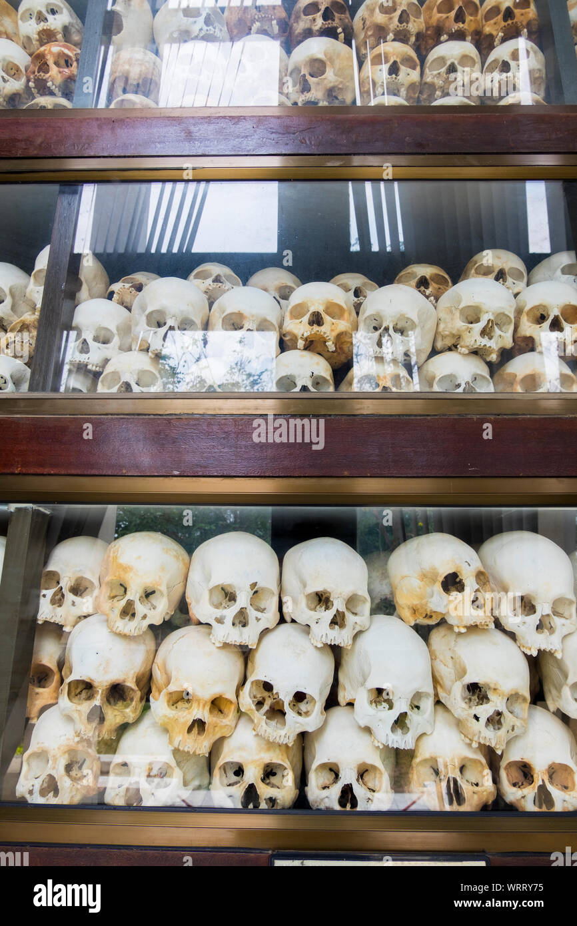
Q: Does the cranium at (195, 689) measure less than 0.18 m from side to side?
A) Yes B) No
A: A)
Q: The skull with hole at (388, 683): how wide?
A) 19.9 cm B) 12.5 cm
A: B)
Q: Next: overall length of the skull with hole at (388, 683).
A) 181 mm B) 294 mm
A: A)
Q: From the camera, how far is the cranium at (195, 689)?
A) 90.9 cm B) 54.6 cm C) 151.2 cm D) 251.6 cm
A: A)
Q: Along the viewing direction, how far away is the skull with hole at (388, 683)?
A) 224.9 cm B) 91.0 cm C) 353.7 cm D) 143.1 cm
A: B)
